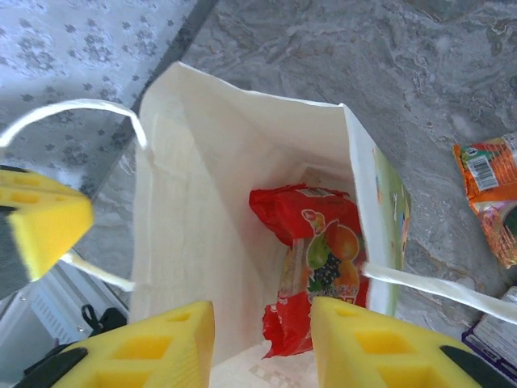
If the gripper were lined up over the red snack packet seen at column 315, row 220 but meant to reach the purple foil packet seen at column 493, row 337, which way should it shift in the image, right or left?
=> right
In the horizontal range covered by the red snack packet seen at column 315, row 220 and the purple foil packet seen at column 493, row 337, is the red snack packet seen at column 315, row 220 at the left or right end?
=> left
Sorting the purple foil packet seen at column 493, row 337 and the orange foil packet seen at column 487, row 163 by pixel row counted from the top, largest first, which ends up first in the list: the purple foil packet seen at column 493, row 337 or the orange foil packet seen at column 487, row 163?
=> the purple foil packet
If the orange foil packet seen at column 487, row 163 were pushed a little toward the left edge of the frame, would it get farther from the centre?
=> no
